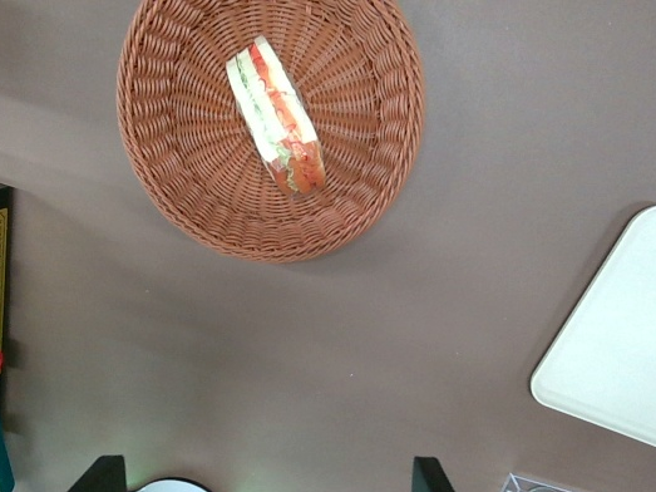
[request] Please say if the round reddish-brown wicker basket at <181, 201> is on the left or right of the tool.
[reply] Left
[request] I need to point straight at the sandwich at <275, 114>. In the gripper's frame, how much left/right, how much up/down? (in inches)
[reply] Left: 0.6 inches, then up: 6.7 inches
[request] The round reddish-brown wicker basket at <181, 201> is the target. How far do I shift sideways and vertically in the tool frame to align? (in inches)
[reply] Left: 4.8 inches, then up: 4.1 inches
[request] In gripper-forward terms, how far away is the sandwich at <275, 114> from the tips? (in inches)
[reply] Approximately 11.0 inches
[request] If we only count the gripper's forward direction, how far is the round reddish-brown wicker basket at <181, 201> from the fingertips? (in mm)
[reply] Approximately 371 millimetres
